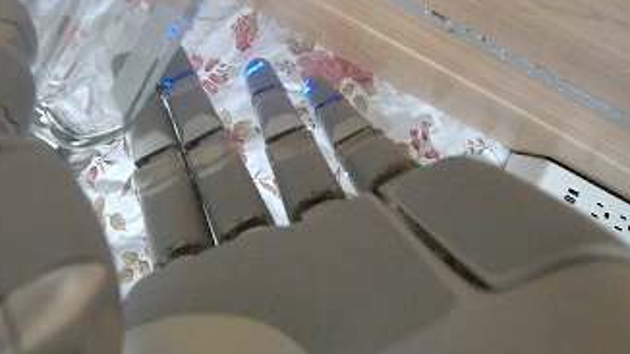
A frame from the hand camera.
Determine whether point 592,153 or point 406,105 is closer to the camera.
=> point 592,153
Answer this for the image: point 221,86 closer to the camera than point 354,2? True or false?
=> false
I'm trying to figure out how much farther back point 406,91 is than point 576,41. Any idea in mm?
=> roughly 325 mm
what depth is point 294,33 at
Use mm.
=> roughly 534 mm
